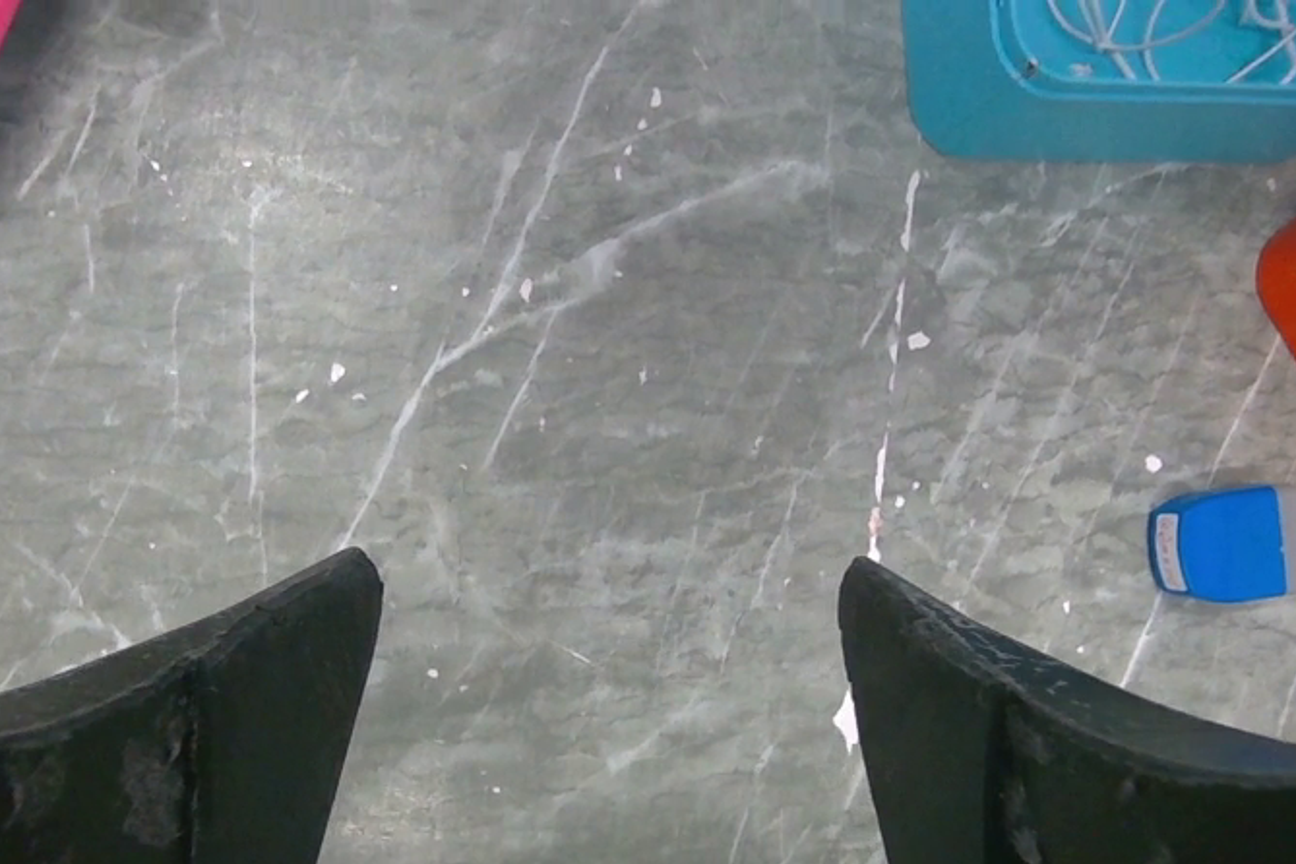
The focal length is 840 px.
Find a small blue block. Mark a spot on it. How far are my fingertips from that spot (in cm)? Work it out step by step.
Where the fingertips would meet: at (606, 568), depth ≈ 14.9 cm
Small blue block: at (1221, 533), depth ≈ 31.2 cm
Ahead = object depth − fingertip depth = 31.2 − 14.9 = 16.3 cm
Right of the fingertips ≈ 22.5 cm
Down from the fingertips ≈ 0.6 cm
Straight-line distance = √(ahead² + right² + down²) = √(16.3² + 22.5² + 0.6²) = 27.8 cm
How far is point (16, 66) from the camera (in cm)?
25.1
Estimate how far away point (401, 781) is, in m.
0.271
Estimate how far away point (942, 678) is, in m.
0.099
